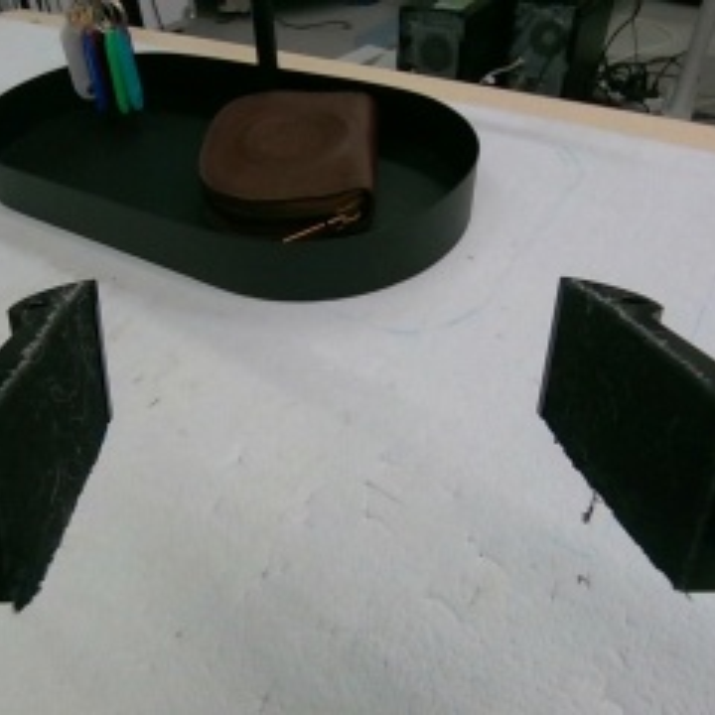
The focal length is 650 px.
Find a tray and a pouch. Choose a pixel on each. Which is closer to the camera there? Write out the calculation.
Tray: pixel (90, 171), depth ≈ 37.4 cm
Pouch: pixel (290, 141), depth ≈ 30.9 cm
Compare the depths: 30.9 < 37.4
Answer: pouch
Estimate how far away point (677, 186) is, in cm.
30.1
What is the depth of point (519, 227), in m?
0.290
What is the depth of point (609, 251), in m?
0.271
